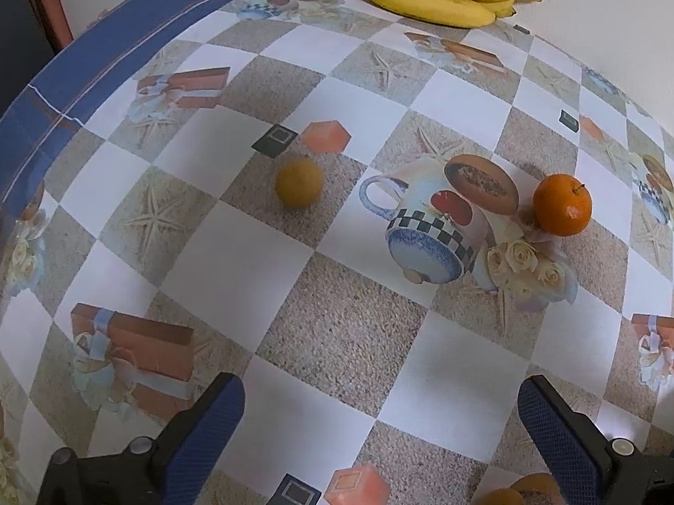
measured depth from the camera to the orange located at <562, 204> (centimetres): 17
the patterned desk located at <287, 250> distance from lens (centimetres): 17
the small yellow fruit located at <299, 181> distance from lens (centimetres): 16
